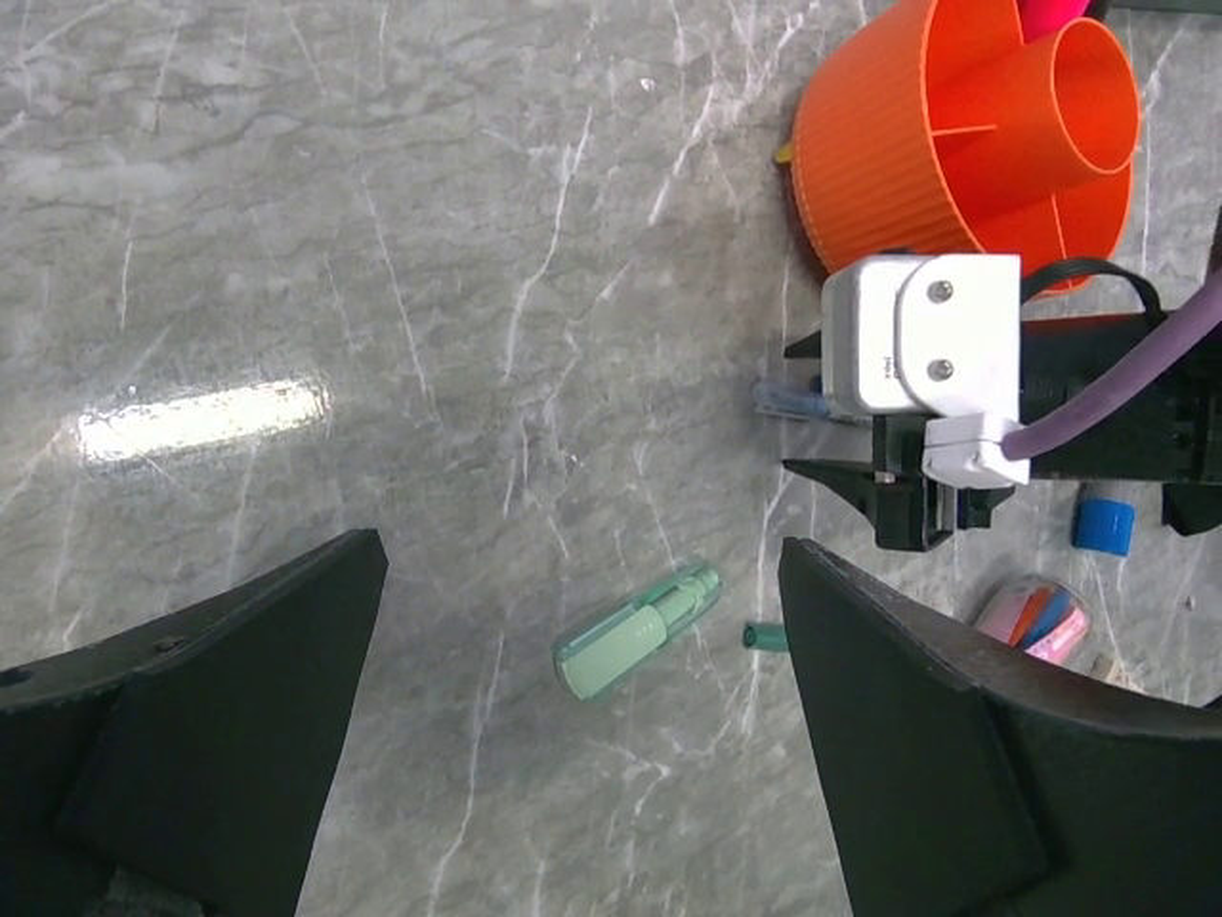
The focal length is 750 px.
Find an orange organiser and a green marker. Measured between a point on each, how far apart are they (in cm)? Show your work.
Orange organiser: pixel (948, 134), depth: about 29.5 cm
Green marker: pixel (596, 658), depth: about 31.4 cm
Difference in the image plane: about 25.4 cm
Depth difference = 31.4 - 29.5 = 1.9 cm
Total distance = sqrt(difference in the image plane^2 + depth difference^2) = sqrt(25.4^2 + 1.9^2) = 25.5 cm
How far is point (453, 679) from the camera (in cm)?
30.2
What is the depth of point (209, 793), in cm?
8.6
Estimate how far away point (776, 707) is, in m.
0.366
